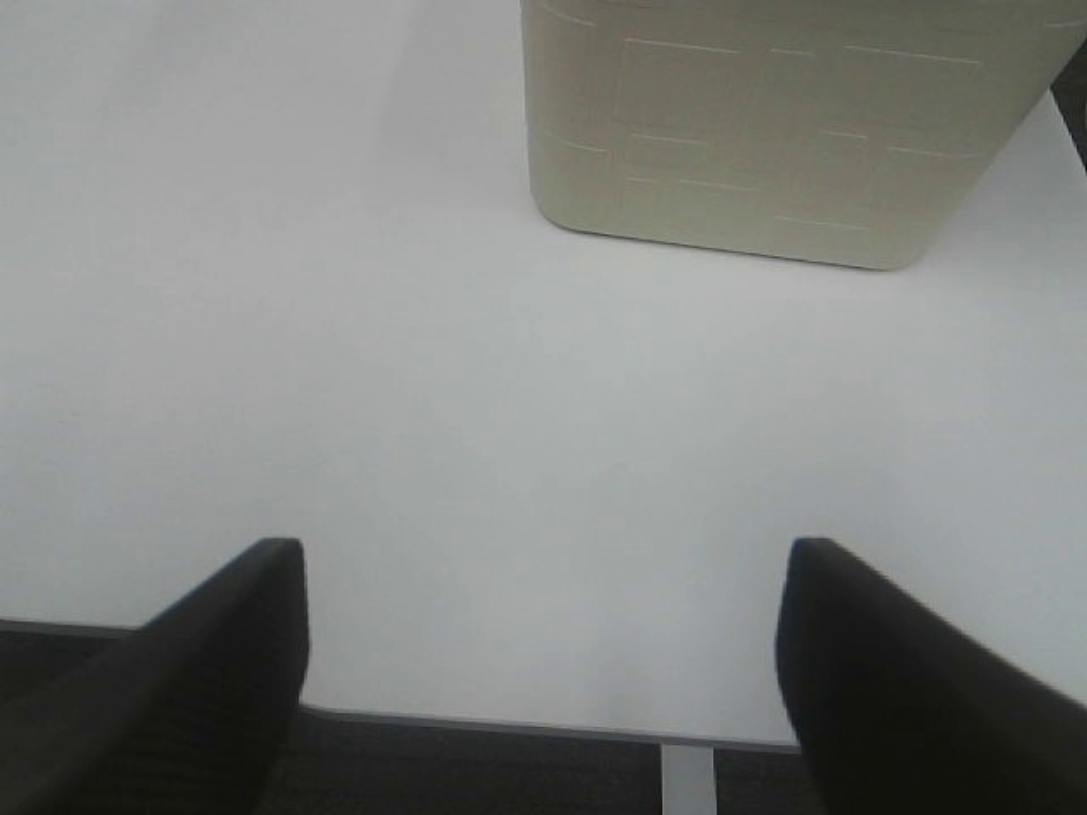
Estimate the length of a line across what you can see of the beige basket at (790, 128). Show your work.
True span ≈ 19.4 cm
Opposite edges: (529, 134), (1011, 134)
Span in pixels = 1011 - 529 = 482 px
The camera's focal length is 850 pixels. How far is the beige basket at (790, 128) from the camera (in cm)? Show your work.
Depth = focal length * true span / span in pixels = 850 * 19.4 / 482 = 34.2 cm
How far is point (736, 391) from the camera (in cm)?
38.8
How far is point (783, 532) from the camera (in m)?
0.35
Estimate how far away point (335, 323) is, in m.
0.40
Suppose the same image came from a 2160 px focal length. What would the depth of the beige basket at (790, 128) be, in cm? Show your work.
Depth = focal length * true span / span in pixels = 2160 * 19.4 / 482 = 86.9 cm
